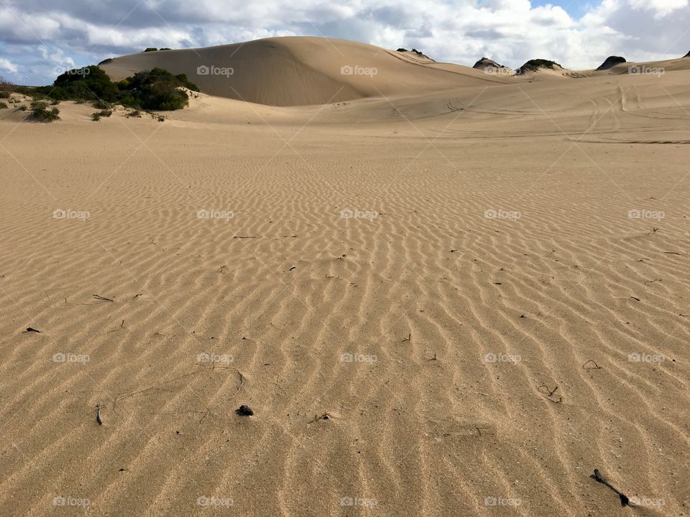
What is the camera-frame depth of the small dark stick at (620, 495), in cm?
238.8
